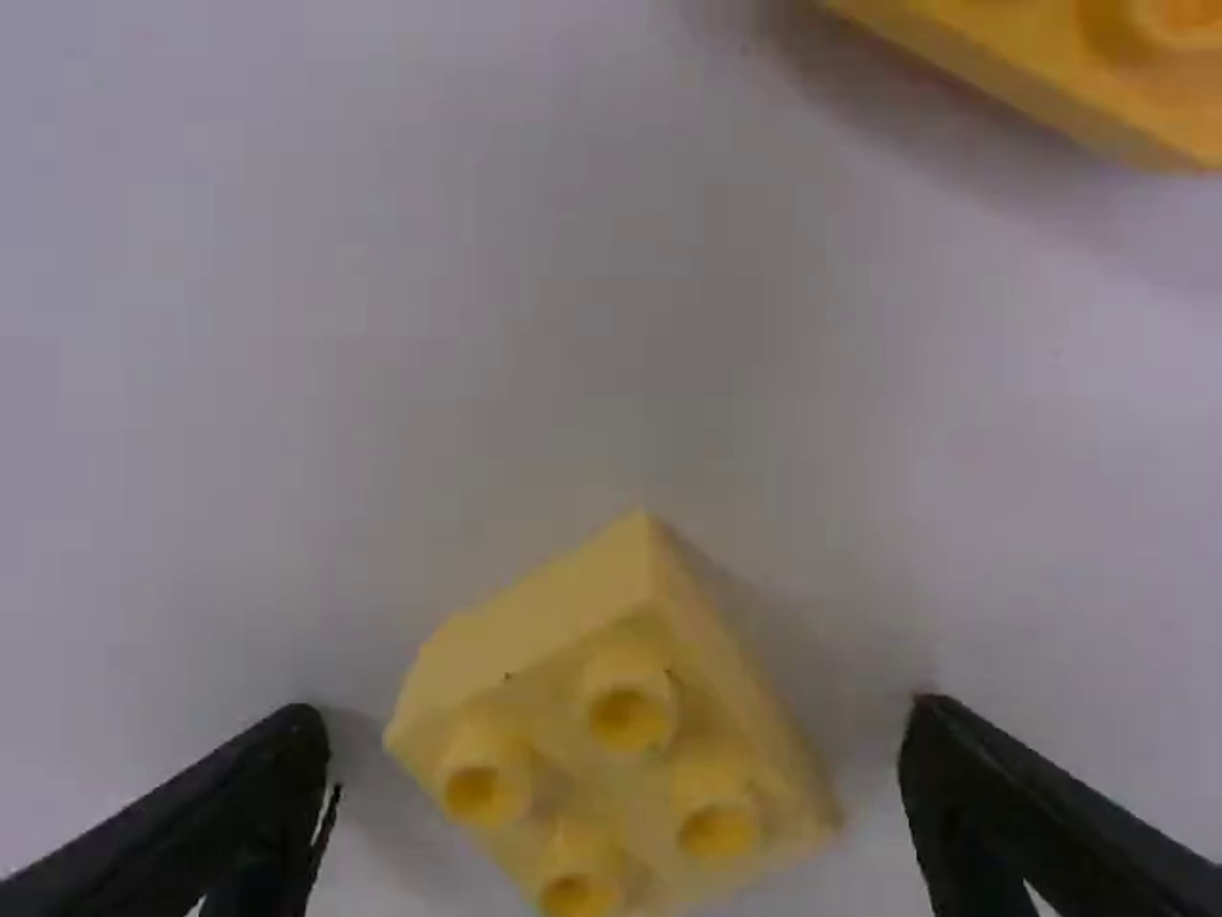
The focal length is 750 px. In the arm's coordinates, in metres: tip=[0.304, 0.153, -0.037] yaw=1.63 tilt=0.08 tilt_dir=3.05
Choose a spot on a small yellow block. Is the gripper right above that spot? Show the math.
Small yellow block: pixel (611, 746)
Going straight down, the gripper lands at: (618, 742)
Error right in the picture ≈ -0.001 m
Error up in the picture ≈ 0.017 m
Picture right, in the arm's axes = (cos(yaw), sin(yaw)) = (cos(1.63), sin(1.63)) = (-0.059, 0.998)
Picture up, in the arm's axes = (-sin(yaw), cos(yaw)) = (-0.998, -0.059)
Move = error right · picture right + error up · picture up = -0.001 · (-0.059, 0.998) + 0.017 · (-0.998, -0.059) = (-0.017, -0.002) m
Goal = tip + move = (0.304, 0.153) + (-0.017, -0.002) = (0.287, 0.151) m
Distance to move = √((-0.017)² + (-0.002)²) = 0.017 m
Lined up (within 0.02 m)? 0.017 < 0.02, so yes
